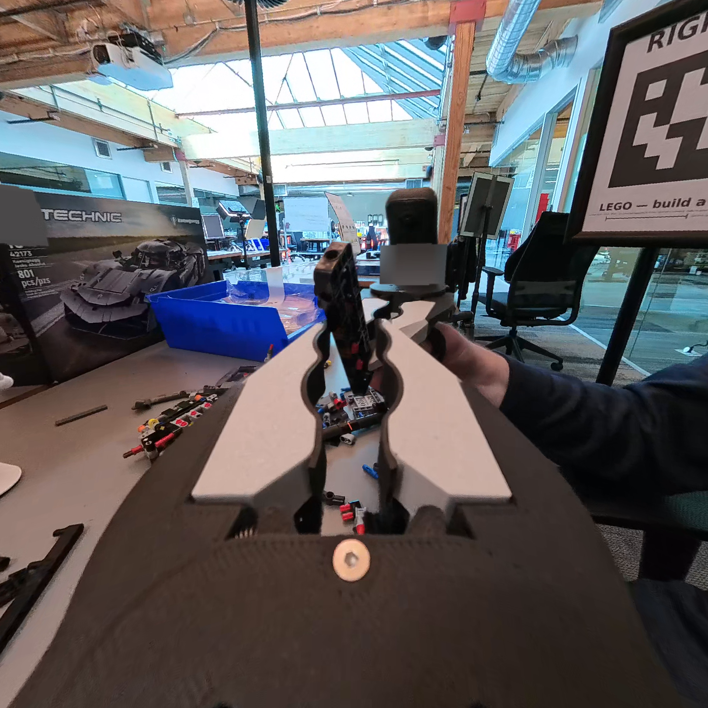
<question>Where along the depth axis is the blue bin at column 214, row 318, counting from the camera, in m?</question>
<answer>0.501</answer>
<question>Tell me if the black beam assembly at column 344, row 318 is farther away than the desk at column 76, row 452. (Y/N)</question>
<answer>N.</answer>
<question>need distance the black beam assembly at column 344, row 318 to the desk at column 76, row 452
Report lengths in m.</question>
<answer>0.346</answer>
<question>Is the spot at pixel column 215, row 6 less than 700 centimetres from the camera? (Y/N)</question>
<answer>Y.</answer>
